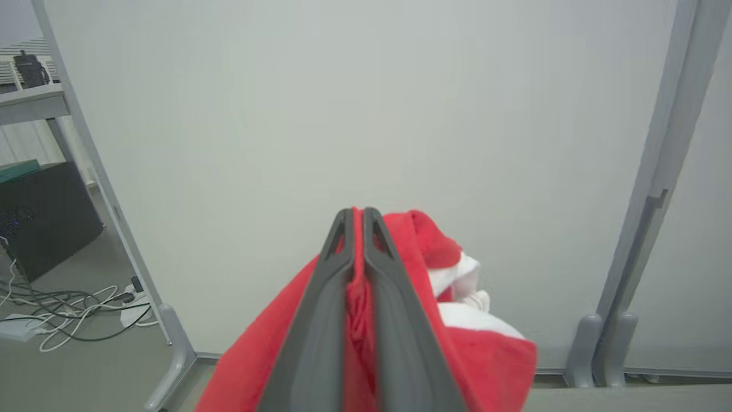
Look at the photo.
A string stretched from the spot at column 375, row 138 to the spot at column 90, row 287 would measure 146.3 cm.
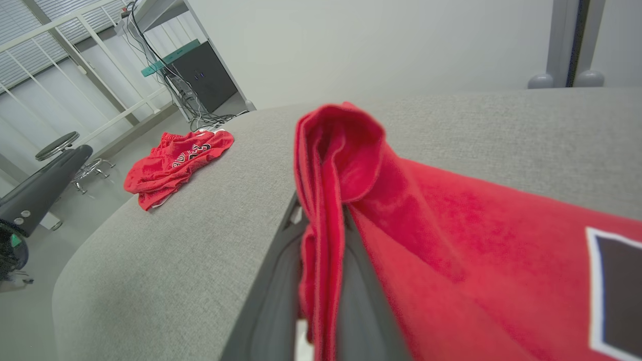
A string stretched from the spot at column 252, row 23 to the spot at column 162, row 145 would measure 47.8 cm.
